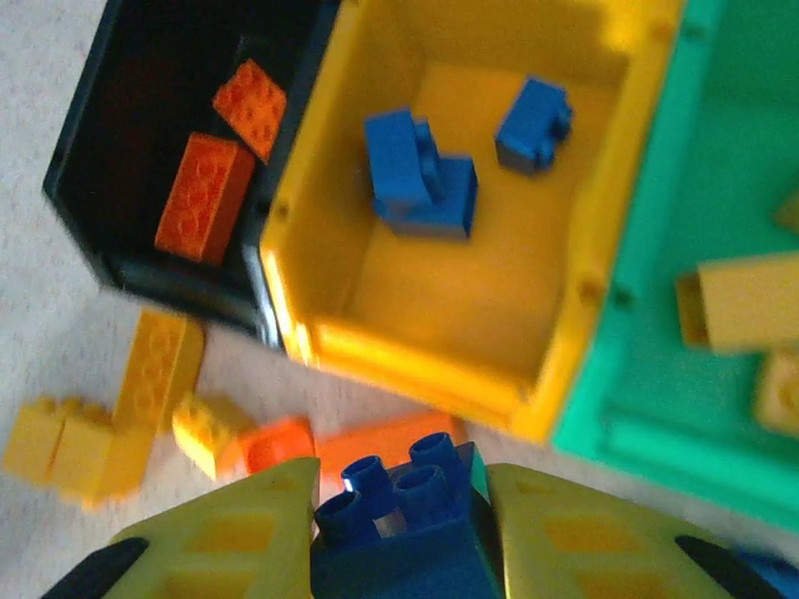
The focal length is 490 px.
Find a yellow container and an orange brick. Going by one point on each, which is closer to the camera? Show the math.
Yellow container: pixel (476, 327), depth ≈ 23.4 cm
Orange brick: pixel (197, 221), depth ≈ 26.1 cm
Compare the depths: 23.4 < 26.1
Answer: yellow container
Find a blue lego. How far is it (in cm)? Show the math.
Location: (537, 124)
Opposite edges: (513, 169), (557, 88)
Span in pixels = √((557 − 513)² + (169 − 88)²) = 92 px
Real span ≈ 3.9 cm
Depth = focal length × real span / span in pixels = 490 × 3.9 / 92 = 20.8 cm
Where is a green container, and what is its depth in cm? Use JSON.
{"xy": [644, 379], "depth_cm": 21.3}
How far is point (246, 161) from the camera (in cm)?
26.6
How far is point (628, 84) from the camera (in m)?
0.159
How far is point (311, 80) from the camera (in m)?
0.189
